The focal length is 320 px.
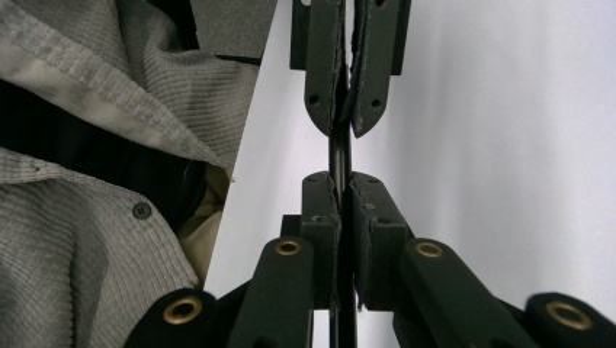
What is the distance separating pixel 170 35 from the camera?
1.183 feet

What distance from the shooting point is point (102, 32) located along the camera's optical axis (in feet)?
0.93

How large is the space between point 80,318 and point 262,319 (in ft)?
1.02

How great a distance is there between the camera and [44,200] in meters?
0.25

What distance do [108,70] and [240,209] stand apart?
0.17 meters

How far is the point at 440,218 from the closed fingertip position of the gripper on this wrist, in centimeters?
11.3

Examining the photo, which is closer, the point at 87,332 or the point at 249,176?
the point at 249,176

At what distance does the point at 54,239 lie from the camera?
250 millimetres

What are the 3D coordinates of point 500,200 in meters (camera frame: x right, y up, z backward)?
(0.120, -0.017, -0.196)

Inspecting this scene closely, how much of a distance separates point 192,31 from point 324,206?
0.49m

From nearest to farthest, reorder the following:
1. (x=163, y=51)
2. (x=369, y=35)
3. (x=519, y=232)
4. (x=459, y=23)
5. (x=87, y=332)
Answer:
1. (x=369, y=35)
2. (x=519, y=232)
3. (x=459, y=23)
4. (x=87, y=332)
5. (x=163, y=51)

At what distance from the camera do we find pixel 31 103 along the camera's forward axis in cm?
25.1

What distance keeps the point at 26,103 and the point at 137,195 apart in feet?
0.36

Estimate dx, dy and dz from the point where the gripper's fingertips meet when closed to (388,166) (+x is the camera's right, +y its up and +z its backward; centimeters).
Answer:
(4.5, 1.2, -9.7)

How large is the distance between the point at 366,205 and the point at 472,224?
0.14m

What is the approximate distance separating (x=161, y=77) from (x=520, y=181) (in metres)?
0.32

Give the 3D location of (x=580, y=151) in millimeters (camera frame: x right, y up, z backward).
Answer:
(176, 14, -203)

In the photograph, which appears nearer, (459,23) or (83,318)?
(459,23)

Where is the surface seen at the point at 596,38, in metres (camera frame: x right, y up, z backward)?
(0.211, 0.099, -0.230)

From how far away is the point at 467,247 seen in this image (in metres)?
0.19

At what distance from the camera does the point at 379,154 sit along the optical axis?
213 millimetres

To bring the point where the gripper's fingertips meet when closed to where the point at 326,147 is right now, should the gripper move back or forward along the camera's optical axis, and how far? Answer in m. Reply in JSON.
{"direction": "forward", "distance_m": 0.105}

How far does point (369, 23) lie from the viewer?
0.09 m

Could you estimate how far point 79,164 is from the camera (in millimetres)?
266

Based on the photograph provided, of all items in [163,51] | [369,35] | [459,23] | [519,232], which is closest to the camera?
[369,35]

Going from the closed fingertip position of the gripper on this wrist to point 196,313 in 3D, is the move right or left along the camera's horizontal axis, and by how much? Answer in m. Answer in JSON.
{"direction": "left", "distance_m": 0.028}

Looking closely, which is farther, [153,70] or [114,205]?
[153,70]
